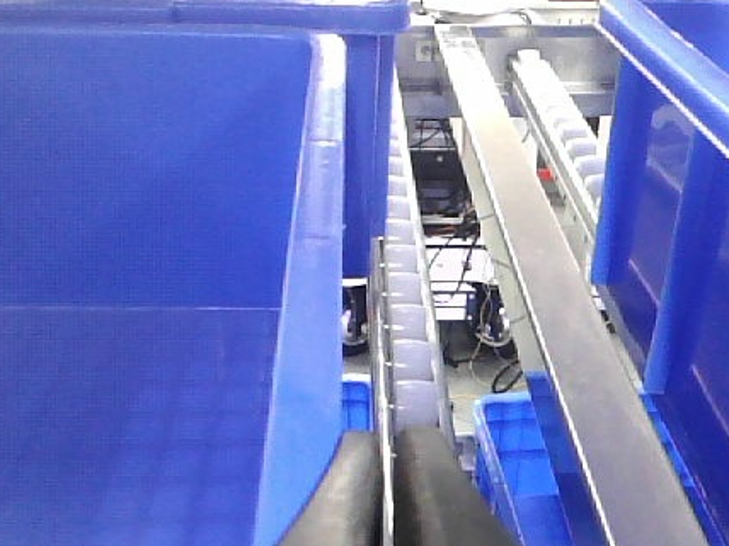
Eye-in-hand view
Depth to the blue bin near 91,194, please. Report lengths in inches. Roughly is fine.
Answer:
18
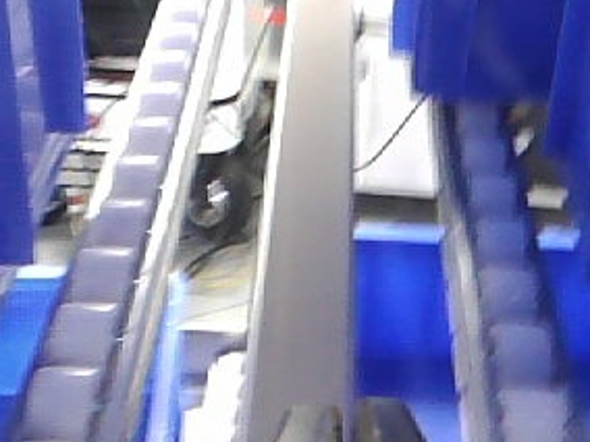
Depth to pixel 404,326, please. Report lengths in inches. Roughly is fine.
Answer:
46
